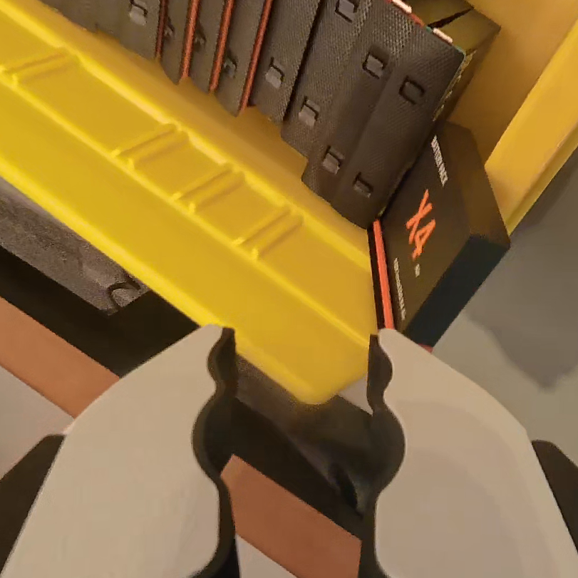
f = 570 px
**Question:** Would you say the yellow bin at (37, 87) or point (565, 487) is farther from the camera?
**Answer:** the yellow bin at (37, 87)

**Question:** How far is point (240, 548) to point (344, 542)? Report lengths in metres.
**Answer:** 0.05 metres

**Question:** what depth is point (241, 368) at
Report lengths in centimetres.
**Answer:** 28 centimetres

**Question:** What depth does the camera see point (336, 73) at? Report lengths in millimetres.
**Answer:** 171 millimetres

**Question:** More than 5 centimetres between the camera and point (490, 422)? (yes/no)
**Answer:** yes

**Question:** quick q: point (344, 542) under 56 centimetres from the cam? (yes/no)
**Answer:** yes

